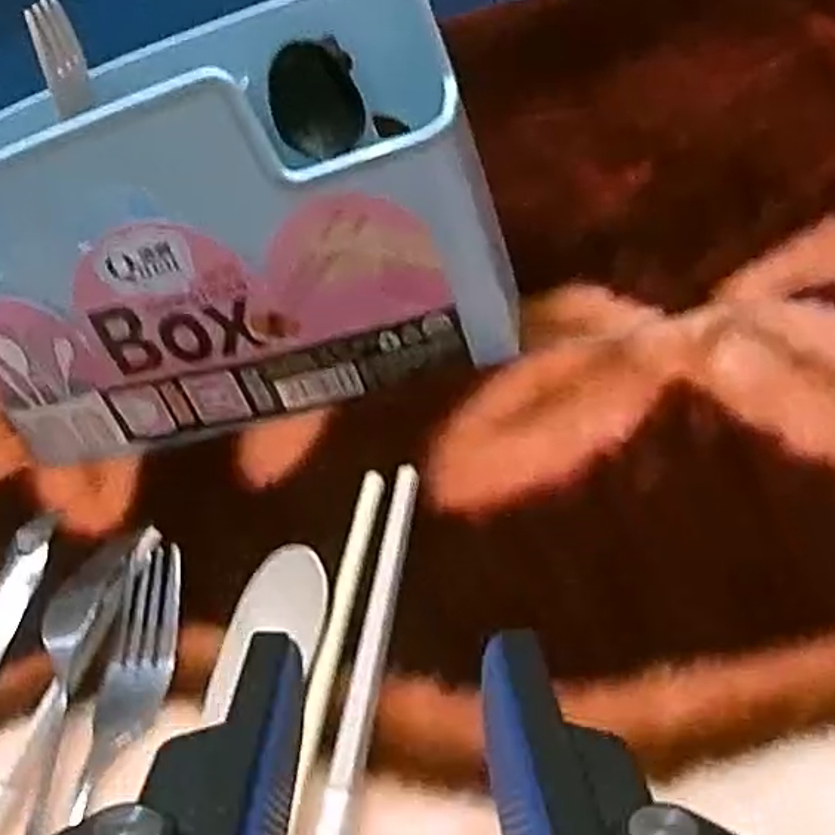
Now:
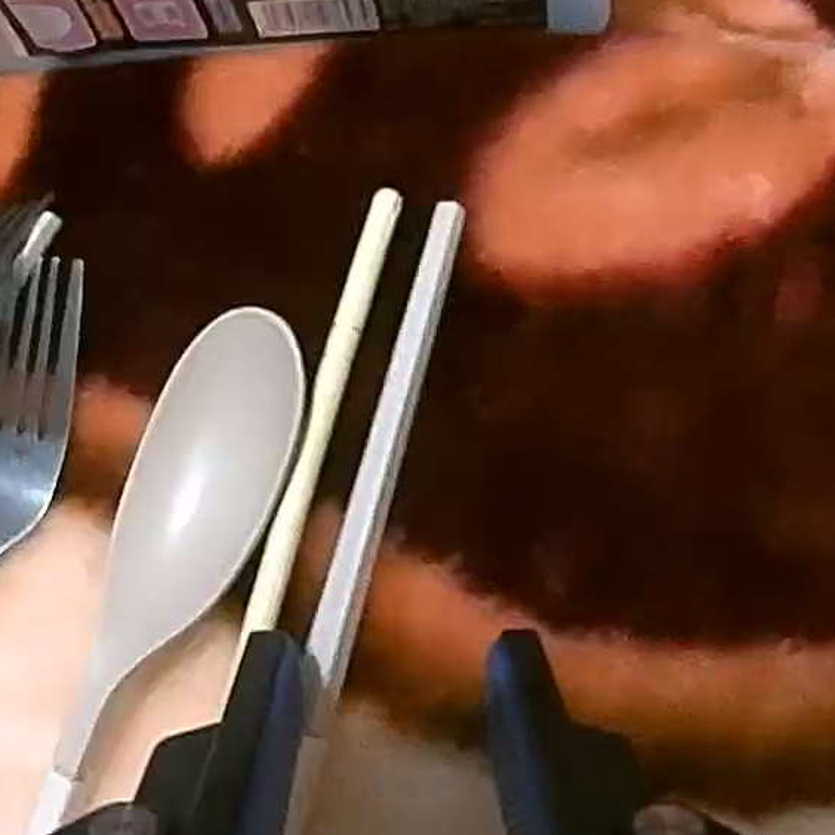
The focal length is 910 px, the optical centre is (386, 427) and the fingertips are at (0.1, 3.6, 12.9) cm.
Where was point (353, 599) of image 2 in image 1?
[366, 711]
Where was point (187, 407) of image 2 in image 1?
[250, 617]
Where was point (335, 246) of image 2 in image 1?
[344, 514]
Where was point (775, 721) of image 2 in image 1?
[674, 713]
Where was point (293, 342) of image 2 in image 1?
[317, 561]
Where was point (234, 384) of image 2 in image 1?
[279, 593]
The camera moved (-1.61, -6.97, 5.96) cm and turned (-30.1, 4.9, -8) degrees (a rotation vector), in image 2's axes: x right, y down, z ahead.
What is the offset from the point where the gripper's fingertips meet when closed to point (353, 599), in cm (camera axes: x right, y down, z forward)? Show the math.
In image 1: (366, 711)
Lens distortion: small
Without the rotation = (366, 711) rotated by (30.1, -4.9, 8) degrees = (282, 211)
Shift in y = 211 - 599 = -388 px
Pixels from centre = 211 - 427 = -216 px
Depth = (focal length * move down - pixels from centre * move ahead) / shift = (910 * (-6.97) - (-216) * 5.96) / (-388) = (-6342.7 - (-1287.36)) / (-388) = -5055.34 / (-388) = 13.0 cm
Right of the camera = (x - centre x) * depth / focal length = (353 - 386) * 13.0 / 910 = -0.5 cm
Down from the camera = (y - centre y) * depth / focal length = (599 - 427) * 13.0 / 910 = 2.5 cm
From the fingertips = (right, down, depth) - fingertips = (-0.5, 2.5, 13.0) - (0.1, 3.6, 12.9) = (-0.6, -1.1, 0.1) cm
Between the fingers? maybe
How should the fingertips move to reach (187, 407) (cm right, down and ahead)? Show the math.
In image 1: (250, 617)
Lens distortion: small
Without the rotation = (250, 617) rotated by (30.1, -4.9, 8) degrees = (170, 98)
Shift in y = 98 - 407 = -309 px
Pixels from centre = 98 - 427 = -329 px
Depth = (focal length * move down - pixels from centre * move ahead) / shift = (910 * (-6.97) - (-329) * 5.96) / (-309) = (-6342.7 - (-1960.84)) / (-309) = -4381.86 / (-309) = 14.2 cm
Right of the camera = (x - centre x) * depth / focal length = (187 - 386) * 14.2 / 910 = -3.1 cm
Down from the camera = (y - centre y) * depth / focal length = (407 - 427) * 14.2 / 910 = -0.3 cm
From the fingertips = (right, down, depth) - fingertips = (-3.1, -0.3, 14.2) - (0.1, 3.6, 12.9) = (-3.2, -3.9, 1.3) cm
Between the fingers? no
